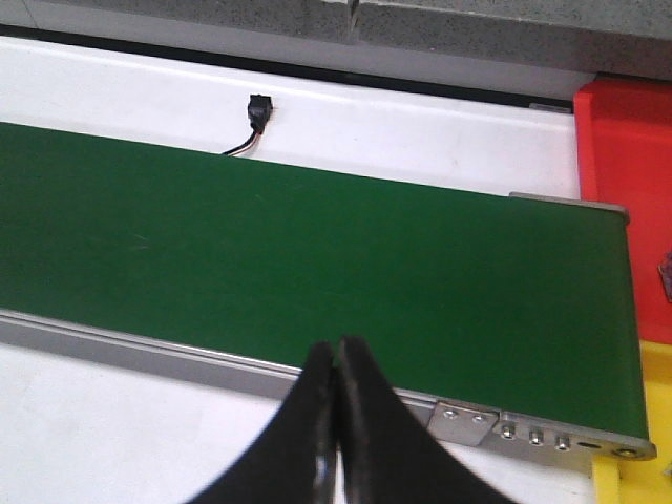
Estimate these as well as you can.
Question: How far ahead of the fingertips, along the gripper's axis, is the small black connector at (259, 107), in cm?
Answer: 40.9 cm

Question: From the gripper's perspective, how far above or below its aim is the small black connector at (259, 107), in cm?
Answer: 1.5 cm up

Question: What's the left-right, up-down, front-back correction to get the jaws on the yellow tray at (622, 482), in cm?
Answer: 17.3 cm to the right, 18.0 cm down, 14.9 cm forward

Question: How far is the small black connector at (259, 107) displaced sideways from the gripper fingers, in cm?
Answer: 7.6 cm to the left

